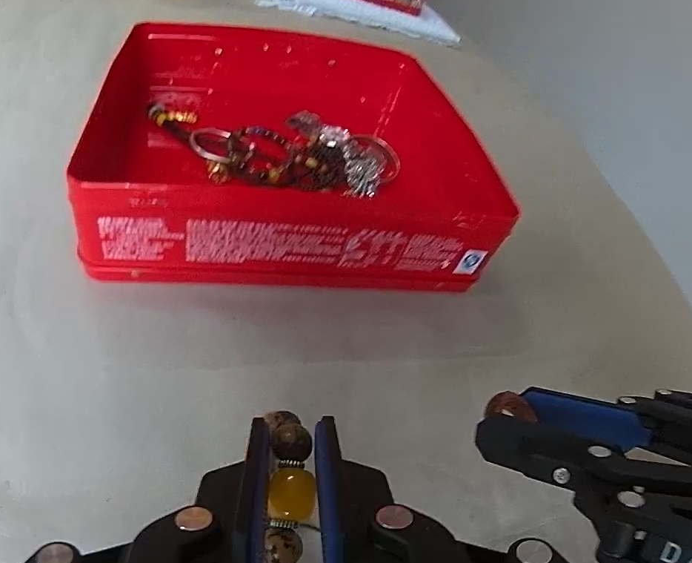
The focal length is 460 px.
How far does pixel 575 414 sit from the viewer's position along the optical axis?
0.16 metres

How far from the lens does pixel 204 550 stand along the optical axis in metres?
0.07

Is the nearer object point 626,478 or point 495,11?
point 626,478

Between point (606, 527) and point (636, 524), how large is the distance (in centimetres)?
1.0

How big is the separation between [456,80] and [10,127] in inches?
21.31

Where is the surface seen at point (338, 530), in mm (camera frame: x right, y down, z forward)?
(0, 46, 76)

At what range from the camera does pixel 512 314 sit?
0.30m

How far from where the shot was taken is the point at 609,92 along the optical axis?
3.356ft

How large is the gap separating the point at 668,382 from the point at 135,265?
1.366 feet

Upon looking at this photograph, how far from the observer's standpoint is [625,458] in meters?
0.10

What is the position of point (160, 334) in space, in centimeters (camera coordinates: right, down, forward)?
(-9.2, 2.6, 21.2)

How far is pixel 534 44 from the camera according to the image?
127.6cm

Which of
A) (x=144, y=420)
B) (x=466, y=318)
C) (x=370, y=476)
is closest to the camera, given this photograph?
(x=370, y=476)

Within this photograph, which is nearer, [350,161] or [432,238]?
[432,238]

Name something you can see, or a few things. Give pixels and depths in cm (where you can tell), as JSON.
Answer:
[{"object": "open red tin", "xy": [291, 247], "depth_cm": 23.2}, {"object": "white wall", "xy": [661, 30]}, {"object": "brown bead bracelet", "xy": [289, 494]}]

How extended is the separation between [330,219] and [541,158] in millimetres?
384

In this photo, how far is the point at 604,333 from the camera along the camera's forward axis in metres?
0.32

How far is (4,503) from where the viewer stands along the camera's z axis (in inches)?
5.25
